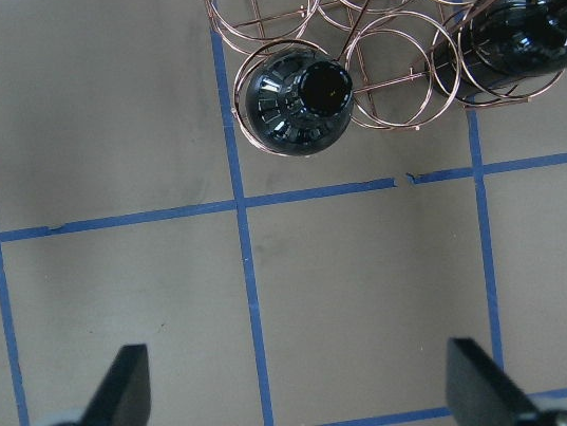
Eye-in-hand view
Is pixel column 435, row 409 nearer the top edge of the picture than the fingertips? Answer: no
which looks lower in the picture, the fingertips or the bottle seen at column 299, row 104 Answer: the fingertips
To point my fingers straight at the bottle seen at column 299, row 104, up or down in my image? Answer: up
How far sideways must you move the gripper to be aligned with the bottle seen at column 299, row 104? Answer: 0.7 cm to the right
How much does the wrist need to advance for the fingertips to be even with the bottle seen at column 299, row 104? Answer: 8.0 cm
